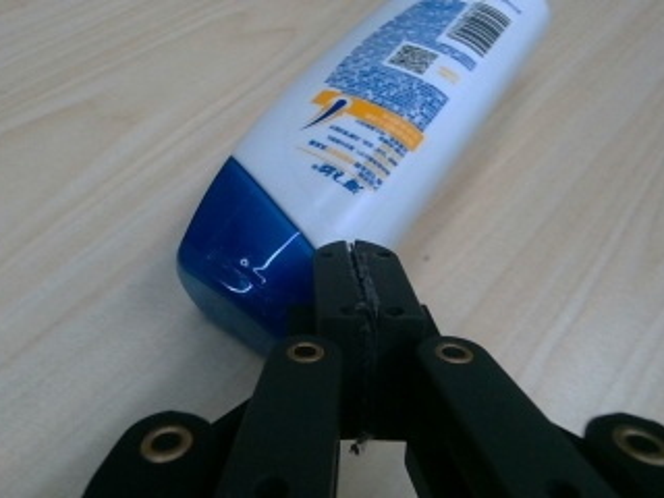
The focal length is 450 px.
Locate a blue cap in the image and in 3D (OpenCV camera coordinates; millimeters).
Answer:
(241, 266), at (-23, 4, 114)

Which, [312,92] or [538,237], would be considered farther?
[538,237]

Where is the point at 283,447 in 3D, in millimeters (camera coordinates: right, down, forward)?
(-6, 23, 52)

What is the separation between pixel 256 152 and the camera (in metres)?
0.13

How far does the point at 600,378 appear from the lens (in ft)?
0.47

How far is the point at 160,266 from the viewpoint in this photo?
0.14m

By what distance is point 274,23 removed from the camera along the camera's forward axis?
19.6 cm

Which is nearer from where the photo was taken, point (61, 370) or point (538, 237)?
point (61, 370)

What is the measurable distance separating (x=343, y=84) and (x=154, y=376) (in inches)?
3.99

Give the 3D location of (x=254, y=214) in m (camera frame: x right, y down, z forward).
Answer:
(-0.021, -0.009, 0.119)

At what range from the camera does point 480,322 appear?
146 millimetres

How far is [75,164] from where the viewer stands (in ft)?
0.49

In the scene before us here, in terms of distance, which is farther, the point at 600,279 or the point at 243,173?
the point at 600,279

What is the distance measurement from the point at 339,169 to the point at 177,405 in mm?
79

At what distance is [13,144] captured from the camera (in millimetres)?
151

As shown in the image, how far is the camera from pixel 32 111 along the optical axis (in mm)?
158

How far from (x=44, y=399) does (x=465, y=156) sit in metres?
0.16

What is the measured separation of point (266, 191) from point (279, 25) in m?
0.11
